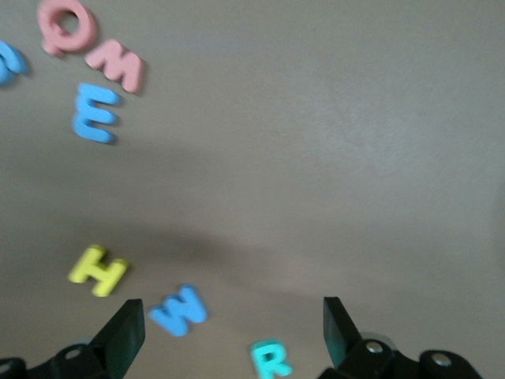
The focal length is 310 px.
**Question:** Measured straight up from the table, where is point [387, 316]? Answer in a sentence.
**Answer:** Its height is 0.0 centimetres.

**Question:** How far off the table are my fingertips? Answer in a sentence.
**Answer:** The drop is 8.0 centimetres.

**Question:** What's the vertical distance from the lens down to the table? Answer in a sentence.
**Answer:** It's 23.2 centimetres up.

